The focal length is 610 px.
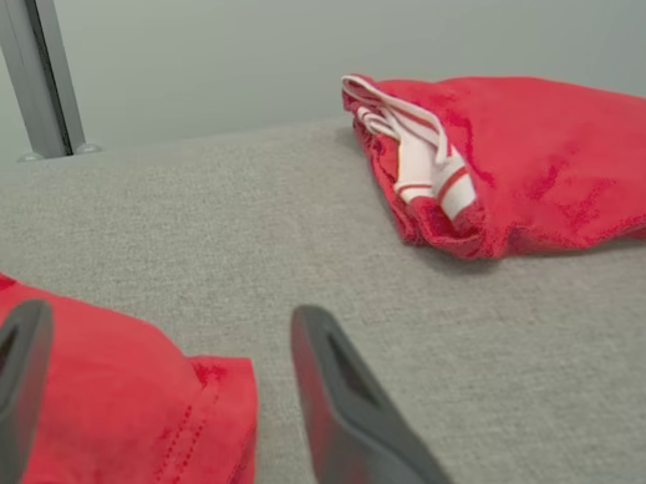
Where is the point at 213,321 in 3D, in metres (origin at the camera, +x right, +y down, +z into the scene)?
(-0.044, 0.032, 0.244)

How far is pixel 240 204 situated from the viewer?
12.79 inches

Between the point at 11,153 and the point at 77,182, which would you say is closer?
the point at 77,182

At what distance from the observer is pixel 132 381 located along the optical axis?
0.581ft

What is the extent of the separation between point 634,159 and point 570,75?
1.580 ft

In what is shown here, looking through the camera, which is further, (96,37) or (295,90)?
(295,90)

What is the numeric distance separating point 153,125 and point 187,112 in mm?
42

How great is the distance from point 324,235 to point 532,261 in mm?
89

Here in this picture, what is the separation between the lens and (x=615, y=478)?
20.0 cm

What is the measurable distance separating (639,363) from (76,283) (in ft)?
0.730

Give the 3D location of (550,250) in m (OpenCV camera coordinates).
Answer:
(0.095, 0.004, 0.290)

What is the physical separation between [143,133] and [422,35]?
1.050 ft

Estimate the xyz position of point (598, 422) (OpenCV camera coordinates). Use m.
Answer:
(0.087, 0.059, 0.216)

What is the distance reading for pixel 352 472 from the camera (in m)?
0.084

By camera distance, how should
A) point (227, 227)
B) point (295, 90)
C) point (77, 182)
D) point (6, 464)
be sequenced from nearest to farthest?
point (6, 464) < point (227, 227) < point (77, 182) < point (295, 90)

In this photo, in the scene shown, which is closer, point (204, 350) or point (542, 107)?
point (204, 350)

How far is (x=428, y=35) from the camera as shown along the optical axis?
708mm

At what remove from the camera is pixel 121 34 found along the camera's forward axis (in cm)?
63.3

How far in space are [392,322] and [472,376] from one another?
3.6 cm

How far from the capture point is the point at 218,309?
25.1cm

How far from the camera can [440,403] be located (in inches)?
8.55

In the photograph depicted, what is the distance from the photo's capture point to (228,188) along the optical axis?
344mm

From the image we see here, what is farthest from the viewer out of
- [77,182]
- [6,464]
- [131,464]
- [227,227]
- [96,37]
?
[96,37]
